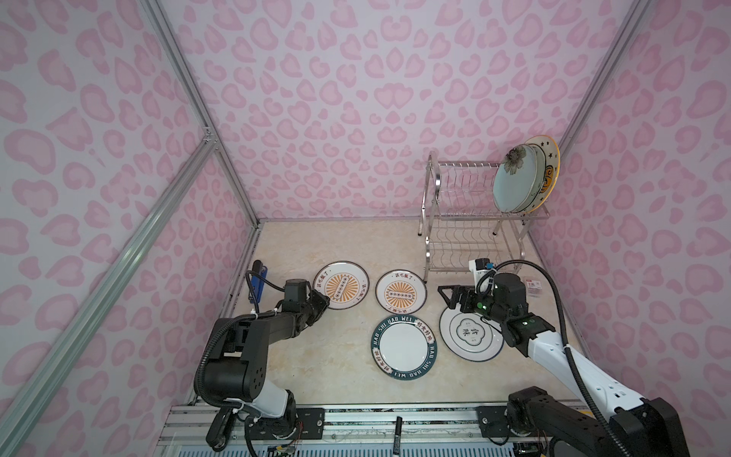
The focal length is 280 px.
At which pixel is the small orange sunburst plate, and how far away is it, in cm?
(402, 291), 99.8 cm
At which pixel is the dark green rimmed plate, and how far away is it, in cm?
(403, 348), 86.8 cm
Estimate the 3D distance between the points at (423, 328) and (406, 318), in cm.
6.0
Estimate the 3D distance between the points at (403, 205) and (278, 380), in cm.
79.0
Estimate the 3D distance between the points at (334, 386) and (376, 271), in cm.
40.9
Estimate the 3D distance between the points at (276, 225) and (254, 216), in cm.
10.9
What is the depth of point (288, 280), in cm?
79.2
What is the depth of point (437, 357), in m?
0.859
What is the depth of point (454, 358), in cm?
85.8
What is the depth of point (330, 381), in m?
0.818
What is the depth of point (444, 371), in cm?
83.7
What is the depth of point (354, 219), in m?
1.255
